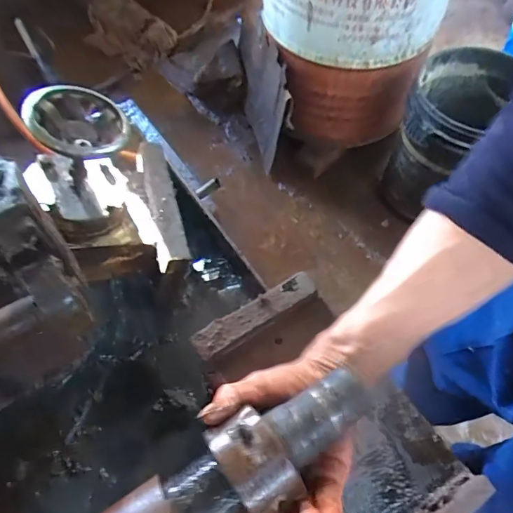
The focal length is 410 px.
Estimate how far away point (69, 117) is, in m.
0.487
